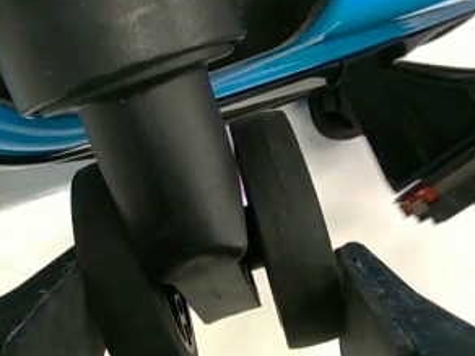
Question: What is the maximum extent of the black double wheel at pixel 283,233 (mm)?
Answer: roughly 48 millimeters

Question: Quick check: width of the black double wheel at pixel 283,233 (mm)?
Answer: roughly 13 millimeters

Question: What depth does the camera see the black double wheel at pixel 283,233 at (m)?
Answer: roughly 0.123 meters

